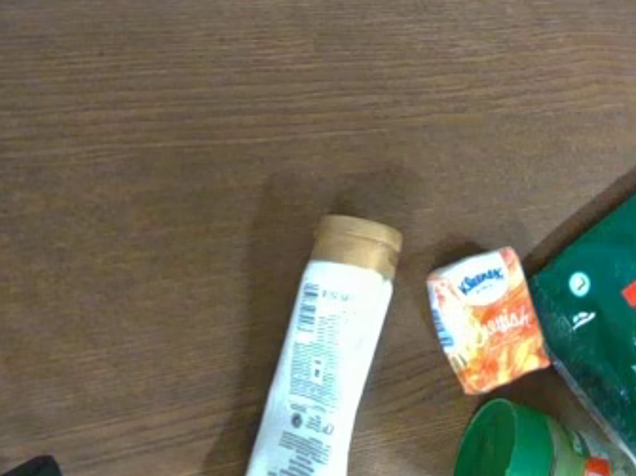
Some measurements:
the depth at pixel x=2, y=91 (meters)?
Roughly 0.351 meters.

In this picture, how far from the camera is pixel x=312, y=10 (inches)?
Roughly 15.2 inches.

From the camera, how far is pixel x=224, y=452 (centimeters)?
Roughly 34.0 centimeters.

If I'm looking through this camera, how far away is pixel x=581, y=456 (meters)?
Roughly 0.307 meters.

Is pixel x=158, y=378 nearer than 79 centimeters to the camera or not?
Yes.

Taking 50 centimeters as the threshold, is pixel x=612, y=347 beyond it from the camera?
No.

